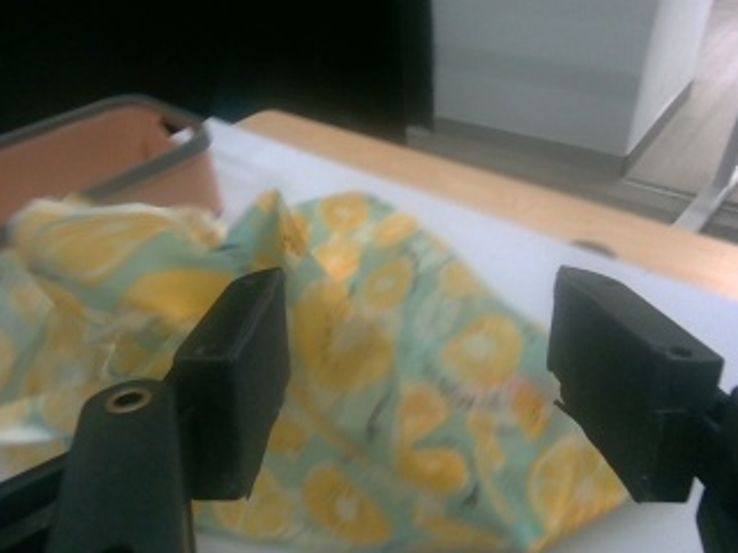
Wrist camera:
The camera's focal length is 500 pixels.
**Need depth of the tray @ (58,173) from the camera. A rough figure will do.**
Somewhere near 52 cm.

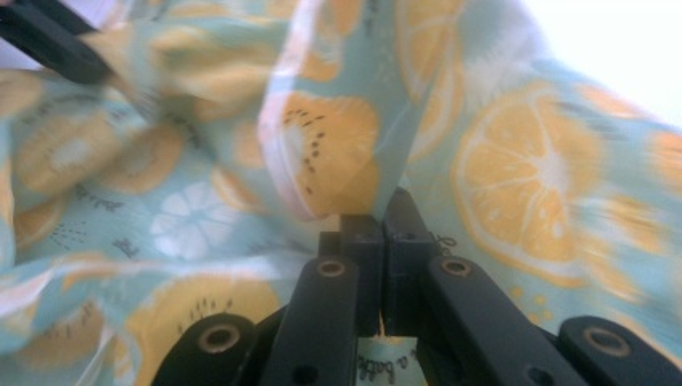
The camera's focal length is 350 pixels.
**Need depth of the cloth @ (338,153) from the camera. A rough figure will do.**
Somewhere near 14 cm.

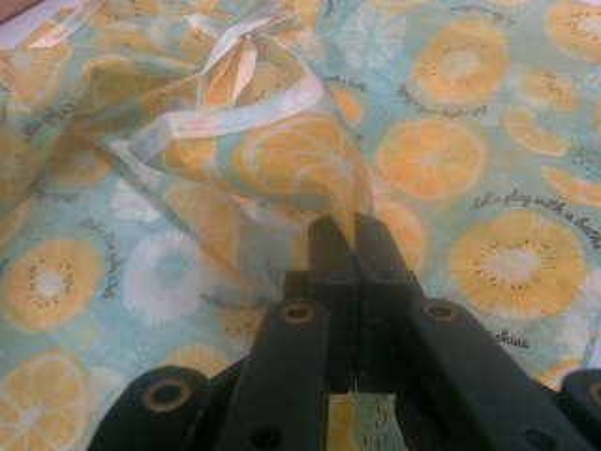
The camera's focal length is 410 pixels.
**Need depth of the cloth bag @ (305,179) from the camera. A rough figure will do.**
Somewhere near 12 cm.

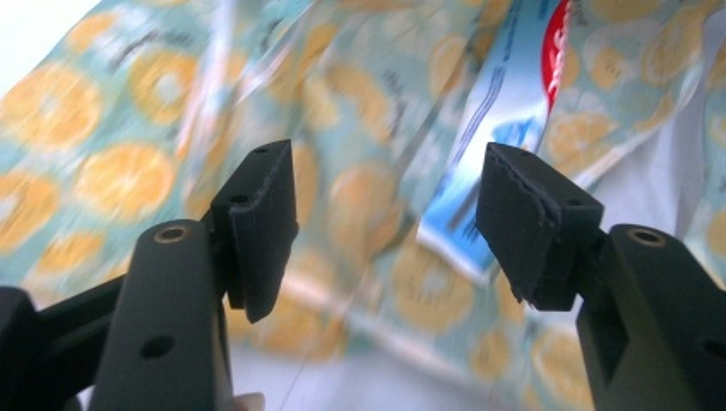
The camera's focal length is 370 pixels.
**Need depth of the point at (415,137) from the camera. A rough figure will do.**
Somewhere near 22 cm.

